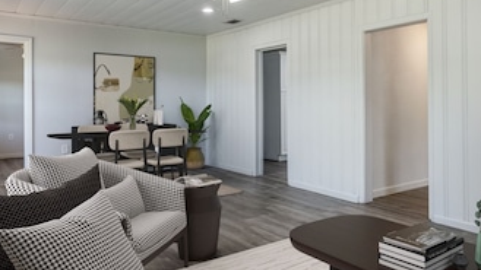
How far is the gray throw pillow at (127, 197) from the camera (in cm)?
239.5
